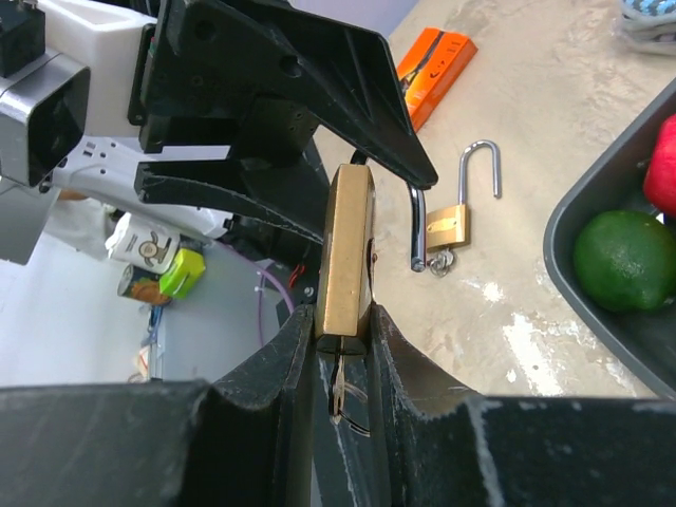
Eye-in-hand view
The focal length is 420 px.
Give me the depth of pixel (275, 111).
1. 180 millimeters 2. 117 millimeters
1
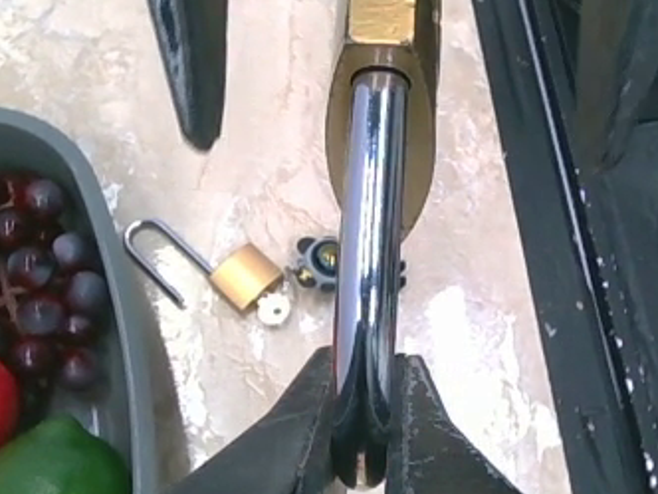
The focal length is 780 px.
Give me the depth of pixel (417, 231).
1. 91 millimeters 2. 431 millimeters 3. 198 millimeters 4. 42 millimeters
2
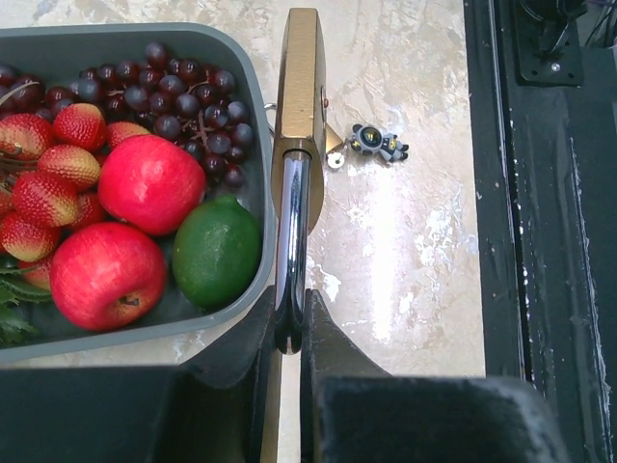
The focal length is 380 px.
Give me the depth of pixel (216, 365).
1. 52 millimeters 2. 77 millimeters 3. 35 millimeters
2
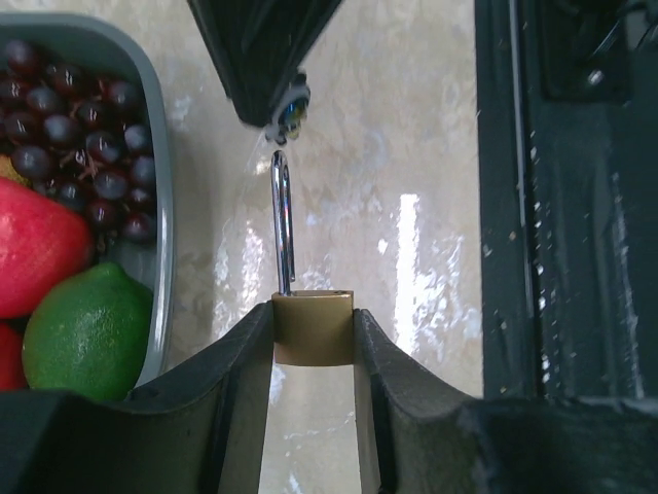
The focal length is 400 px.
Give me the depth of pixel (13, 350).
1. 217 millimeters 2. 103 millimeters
1
